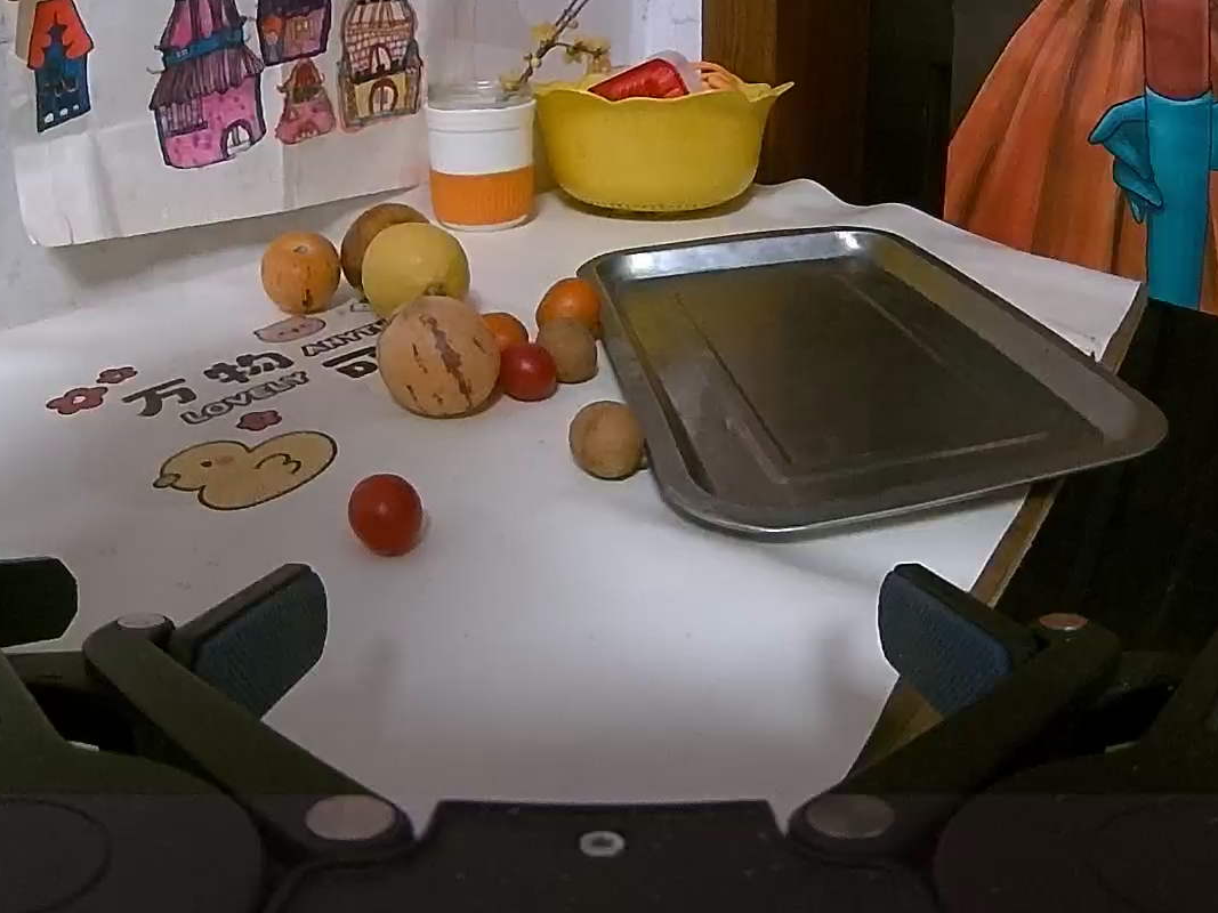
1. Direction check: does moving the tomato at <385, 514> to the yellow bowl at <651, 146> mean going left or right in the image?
right
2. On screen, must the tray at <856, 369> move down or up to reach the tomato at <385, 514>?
down
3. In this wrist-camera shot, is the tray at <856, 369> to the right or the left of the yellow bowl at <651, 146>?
right
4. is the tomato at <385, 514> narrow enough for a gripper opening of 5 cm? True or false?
True.
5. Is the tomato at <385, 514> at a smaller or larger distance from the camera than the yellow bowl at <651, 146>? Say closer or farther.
closer
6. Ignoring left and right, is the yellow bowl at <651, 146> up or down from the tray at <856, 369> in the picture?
up
